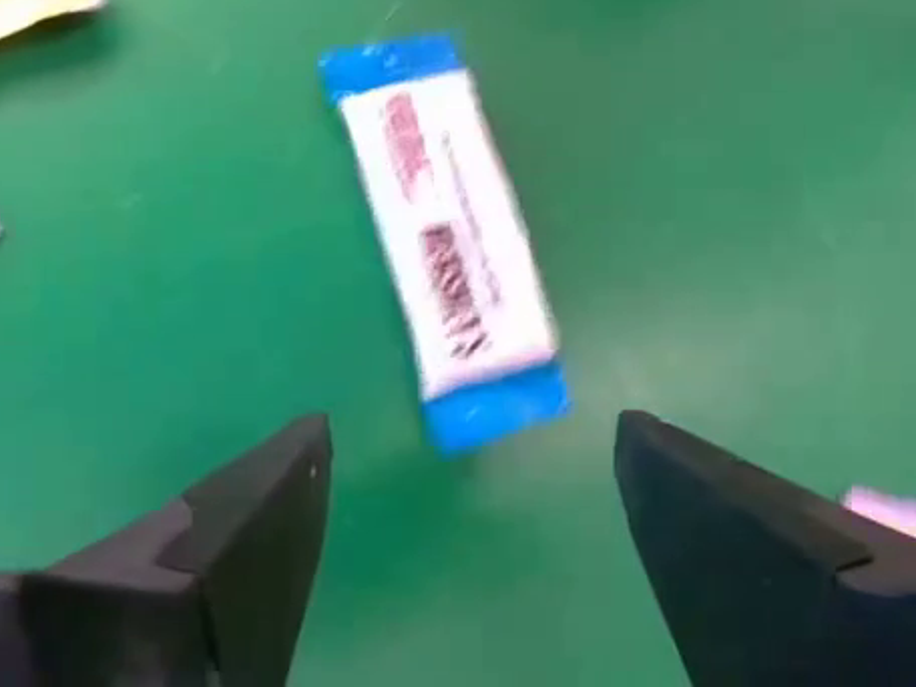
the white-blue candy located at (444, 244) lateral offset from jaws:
0.2 in left.
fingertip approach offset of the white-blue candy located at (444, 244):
2.0 in.
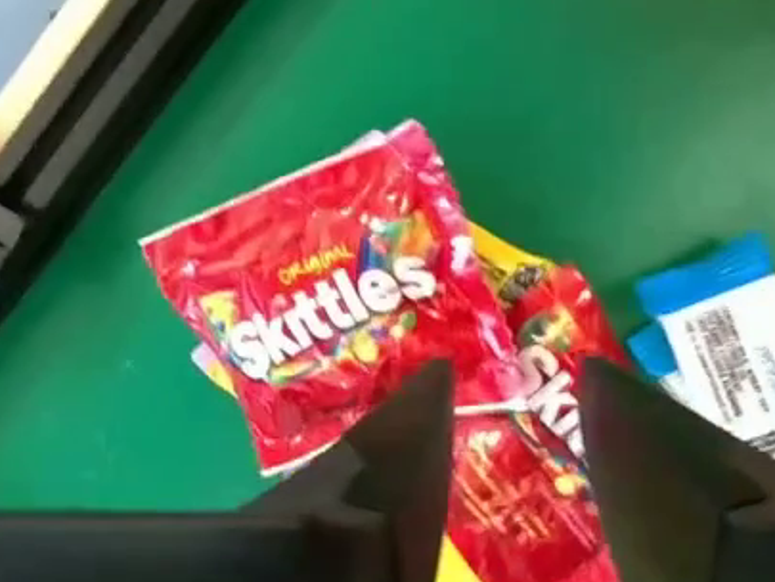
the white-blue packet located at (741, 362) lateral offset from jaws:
2.2 in right.
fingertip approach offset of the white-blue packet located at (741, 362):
1.5 in.
